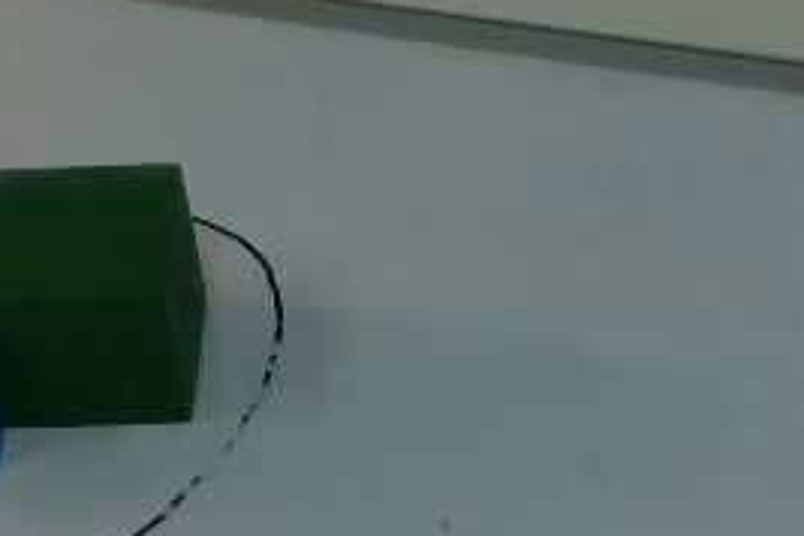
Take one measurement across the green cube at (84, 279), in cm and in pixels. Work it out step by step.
Physical size ≈ 6.5 cm
Edge pixels: (84, 170), (84, 423)
Apparent size = 423 − 170 = 253 px
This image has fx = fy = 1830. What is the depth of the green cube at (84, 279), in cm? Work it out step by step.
Depth = focal length × physical size / apparent size = 1830 × 6.5 / 253 = 47.0 cm
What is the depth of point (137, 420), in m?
0.484
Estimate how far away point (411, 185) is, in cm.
54.8
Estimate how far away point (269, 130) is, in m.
0.565
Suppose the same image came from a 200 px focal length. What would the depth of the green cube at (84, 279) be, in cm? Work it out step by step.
Depth = focal length × physical size / apparent size = 200 × 6.5 / 253 = 5.1 cm
